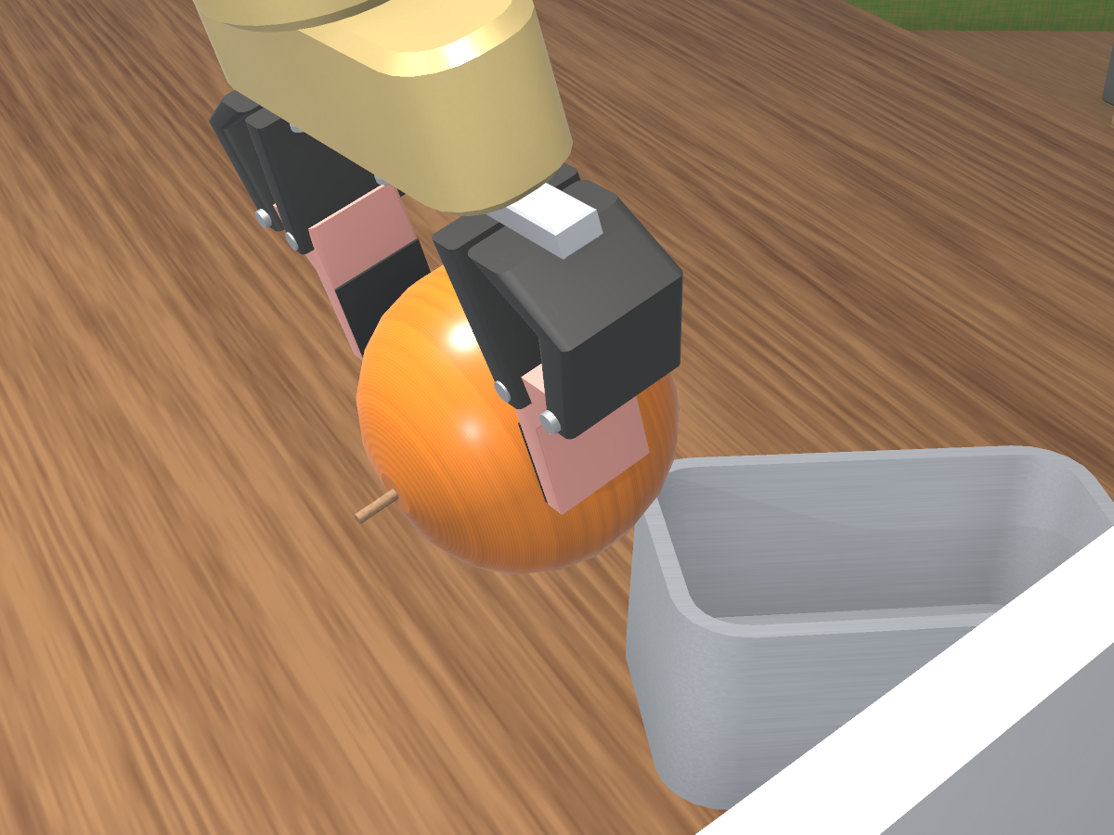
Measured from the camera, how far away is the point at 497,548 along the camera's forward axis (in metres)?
0.360

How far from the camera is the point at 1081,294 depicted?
0.800 m

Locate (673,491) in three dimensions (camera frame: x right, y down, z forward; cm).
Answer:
(3.7, 2.3, 53.7)

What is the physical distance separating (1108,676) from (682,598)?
263mm

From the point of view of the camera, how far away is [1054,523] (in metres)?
0.554

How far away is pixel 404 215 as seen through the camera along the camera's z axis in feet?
1.271

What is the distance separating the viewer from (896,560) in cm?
56.5

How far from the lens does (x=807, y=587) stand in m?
0.566

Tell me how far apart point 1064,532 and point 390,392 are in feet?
0.925

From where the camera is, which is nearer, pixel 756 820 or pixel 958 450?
pixel 756 820

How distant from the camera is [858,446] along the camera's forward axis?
2.205ft

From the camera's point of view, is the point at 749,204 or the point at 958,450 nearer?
the point at 958,450

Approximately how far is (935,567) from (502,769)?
0.167m

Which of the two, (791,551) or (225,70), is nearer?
(225,70)

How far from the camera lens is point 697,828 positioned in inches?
19.14

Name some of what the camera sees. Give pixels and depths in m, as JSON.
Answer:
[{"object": "bin", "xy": [825, 569], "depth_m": 0.563}]

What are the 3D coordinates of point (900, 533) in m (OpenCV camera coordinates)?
(0.114, 0.039, 0.559)

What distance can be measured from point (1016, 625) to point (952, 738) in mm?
25
